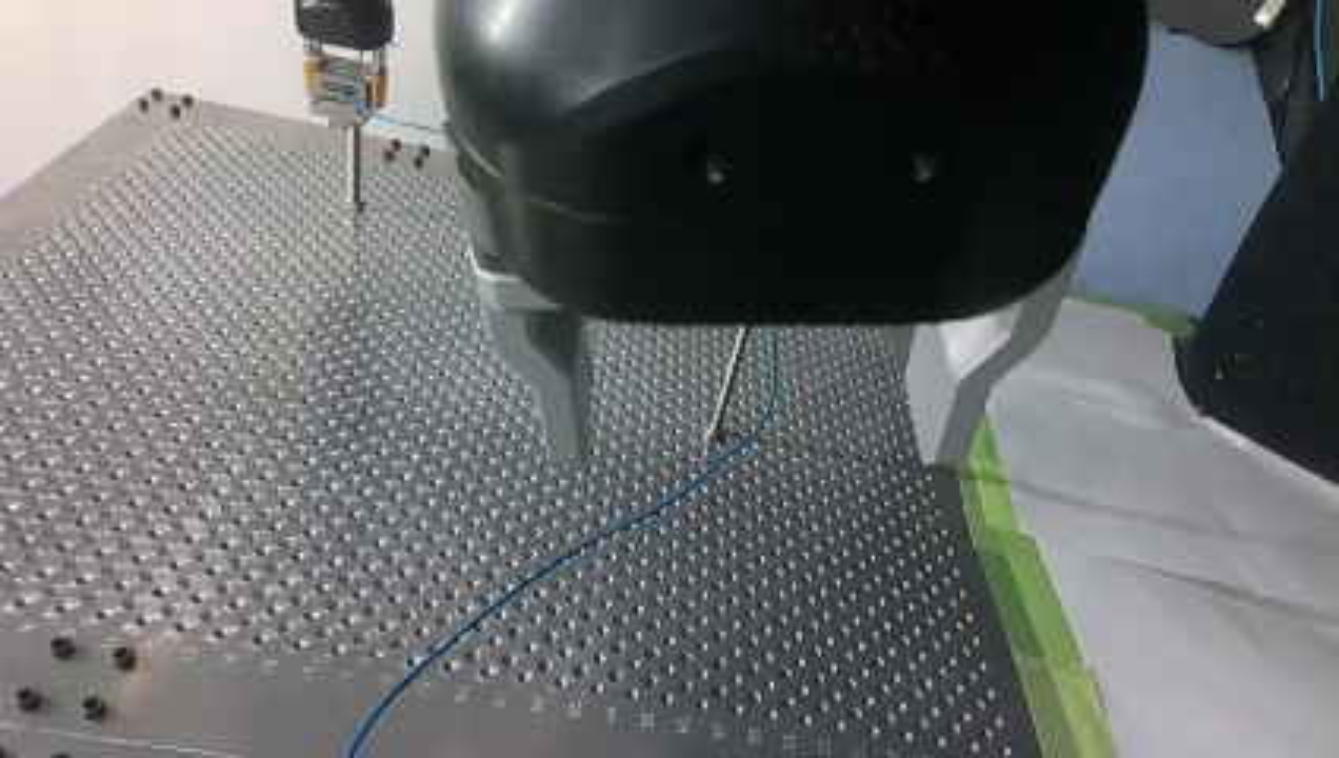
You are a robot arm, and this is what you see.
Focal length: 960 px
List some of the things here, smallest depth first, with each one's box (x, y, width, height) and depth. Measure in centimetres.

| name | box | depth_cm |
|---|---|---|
| green tape | [960, 420, 158, 338] | 60.0 |
| thin metal rod | [704, 325, 48, 127] | 71.2 |
| white paper sheet | [988, 303, 351, 455] | 74.3 |
| thin metal rod | [347, 126, 16, 86] | 84.4 |
| green tape | [1071, 294, 123, 44] | 109.5 |

